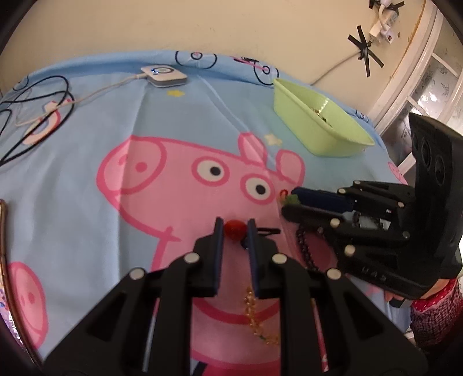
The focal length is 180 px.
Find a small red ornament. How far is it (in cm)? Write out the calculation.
Position in the image: (235, 229)
Edges: (235, 219), (235, 240)
Apparent size = 240 - 219 = 21 px
Physical size ~ 1.5 cm
Distance = focal length * physical size / apparent size = 180 * 1.5 / 21 = 12.9 cm
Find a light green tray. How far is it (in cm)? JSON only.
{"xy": [340, 136], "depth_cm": 18.7}
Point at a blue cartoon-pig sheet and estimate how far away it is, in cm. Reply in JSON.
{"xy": [135, 178], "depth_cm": 13.1}
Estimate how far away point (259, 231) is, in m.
0.14
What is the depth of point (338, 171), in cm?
23.4
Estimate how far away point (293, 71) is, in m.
0.38
